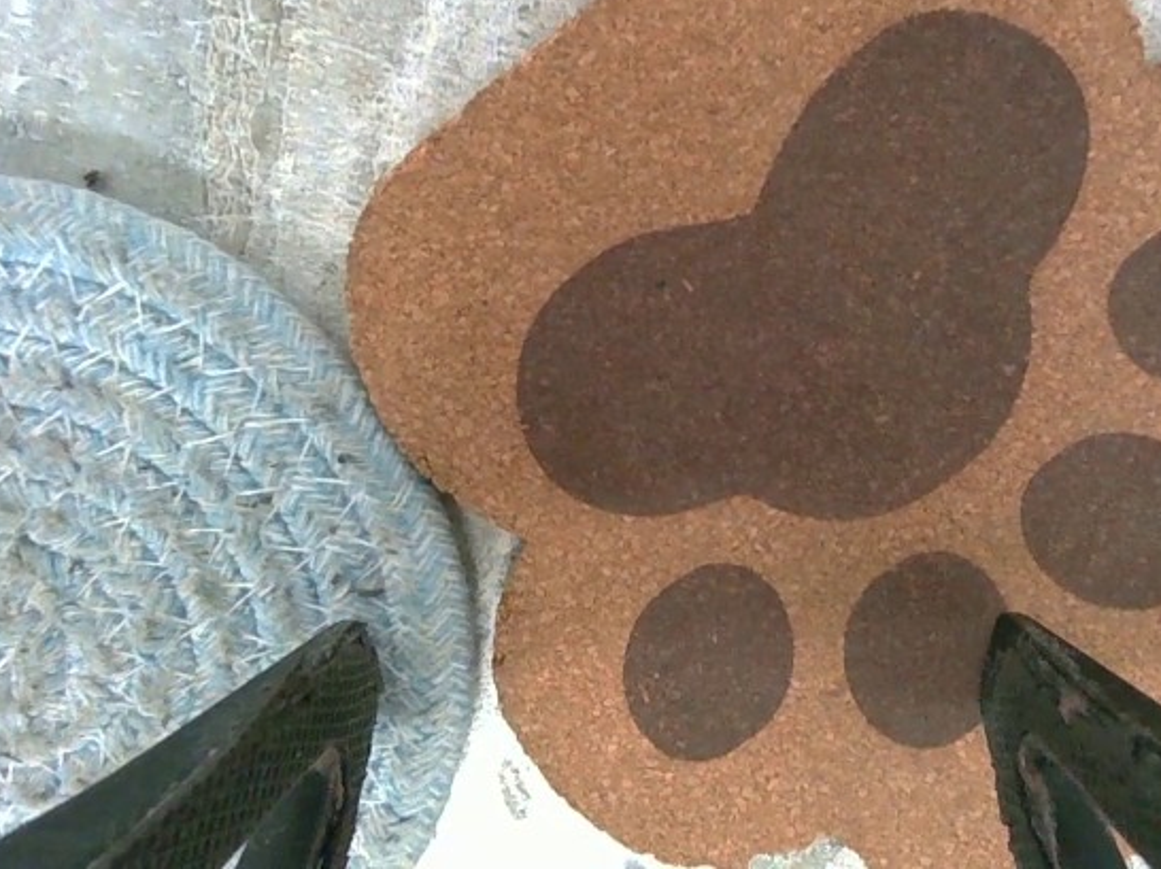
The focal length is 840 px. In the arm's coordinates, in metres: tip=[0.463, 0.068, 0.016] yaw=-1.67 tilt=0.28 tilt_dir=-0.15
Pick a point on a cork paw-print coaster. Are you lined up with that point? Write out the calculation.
Cork paw-print coaster: at (828, 338)
Going straight down, the gripper lands at: (682, 653)
Offset right in the picture ≈ 0.016 m
Offset up in the picture ≈ 0.038 m
Picture right, in the arm's axes = (cos(yaw), sin(yaw)) = (cos(-1.67), sin(-1.67)) = (-0.099, -0.995)
Picture up, in the arm's axes = (-sin(yaw), cos(yaw)) = (0.995, -0.099)
Move = offset right · picture right + offset up · picture up = 0.016 · (-0.099, -0.995) + 0.038 · (0.995, -0.099) = (0.036, -0.020) m
Target = tip + move = (0.463, 0.068) + (0.036, -0.020) = (0.499, 0.048) m
Distance to move = √(0.036² + (-0.020)²) = 0.041 m
Lined up (within 0.02 m)? 0.041 ≥ 0.02, so no
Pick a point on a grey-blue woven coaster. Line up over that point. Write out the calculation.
Grey-blue woven coaster: at (169, 466)
Going straight down, the gripper lands at: (682, 653)
Offset right in the picture ≈ -0.058 m
Offset up in the picture ≈ 0.023 m
Picture right, in the arm's axes = (cos(yaw), sin(yaw)) = (cos(-1.67), sin(-1.67)) = (-0.099, -0.995)
Picture up, in the arm's axes = (-sin(yaw), cos(yaw)) = (0.995, -0.099)
Move = offset right · picture right + offset up · picture up = -0.058 · (-0.099, -0.995) + 0.023 · (0.995, -0.099) = (0.029, 0.055) m
Target = tip + move = (0.463, 0.068) + (0.029, 0.055) = (0.492, 0.123) m
Distance to move = √(0.029² + 0.055²) = 0.062 m
Lined up already (within 0.02 m)? 0.062 ≥ 0.02, so no
